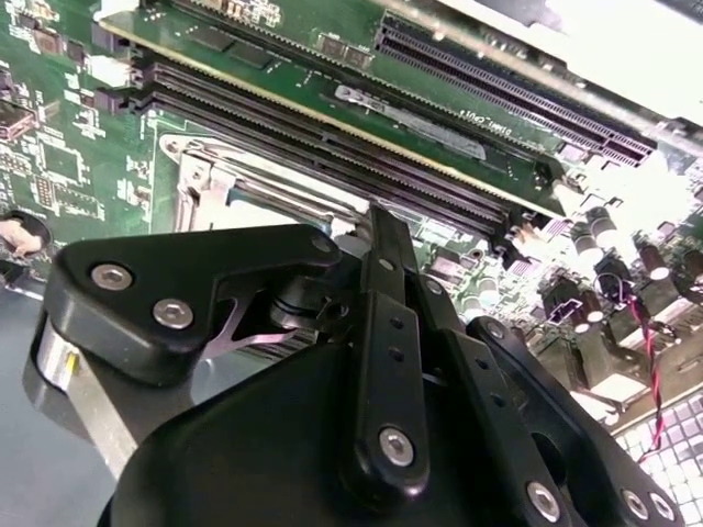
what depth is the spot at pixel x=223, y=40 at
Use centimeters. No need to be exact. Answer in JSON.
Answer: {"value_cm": 12}
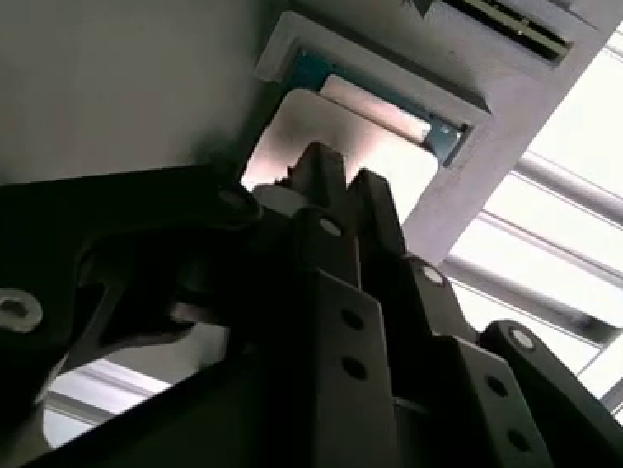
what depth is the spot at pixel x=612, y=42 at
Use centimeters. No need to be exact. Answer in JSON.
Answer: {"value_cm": 17}
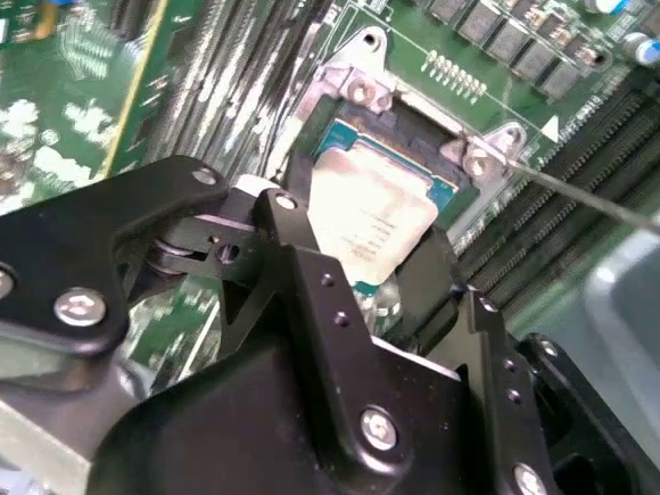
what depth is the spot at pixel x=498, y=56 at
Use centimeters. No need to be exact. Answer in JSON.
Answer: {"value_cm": 13}
